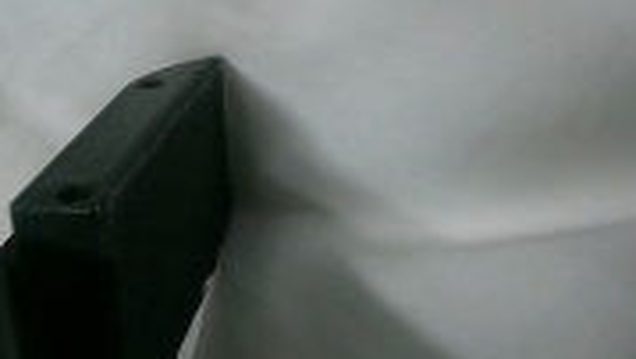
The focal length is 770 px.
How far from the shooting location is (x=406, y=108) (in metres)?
0.09

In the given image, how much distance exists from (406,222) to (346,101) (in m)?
0.02

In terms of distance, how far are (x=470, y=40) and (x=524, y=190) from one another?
0.057ft

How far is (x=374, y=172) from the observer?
8.9cm

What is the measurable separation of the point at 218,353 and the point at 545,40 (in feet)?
0.17

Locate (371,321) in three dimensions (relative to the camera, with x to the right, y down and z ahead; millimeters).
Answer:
(6, 15, 87)

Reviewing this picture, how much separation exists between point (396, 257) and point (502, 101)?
0.02 meters

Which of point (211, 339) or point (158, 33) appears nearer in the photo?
point (211, 339)

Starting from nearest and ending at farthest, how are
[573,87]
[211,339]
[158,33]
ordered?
[573,87], [211,339], [158,33]

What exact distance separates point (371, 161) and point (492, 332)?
0.02 metres

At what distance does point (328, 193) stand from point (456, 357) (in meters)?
0.02

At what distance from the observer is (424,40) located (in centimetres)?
8.6

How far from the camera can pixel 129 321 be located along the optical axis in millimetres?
74

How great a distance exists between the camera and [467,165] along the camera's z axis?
8.4 centimetres

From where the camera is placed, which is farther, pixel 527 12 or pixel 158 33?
pixel 158 33

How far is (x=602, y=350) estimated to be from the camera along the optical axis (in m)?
0.08

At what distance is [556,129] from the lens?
7.9cm

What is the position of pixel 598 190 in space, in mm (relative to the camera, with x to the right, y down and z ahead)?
(29, 1, 78)

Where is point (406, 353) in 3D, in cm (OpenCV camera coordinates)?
(1.0, 1.8, 8.5)

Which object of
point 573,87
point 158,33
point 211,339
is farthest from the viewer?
point 158,33

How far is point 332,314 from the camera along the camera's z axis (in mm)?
90

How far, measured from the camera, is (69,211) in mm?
70
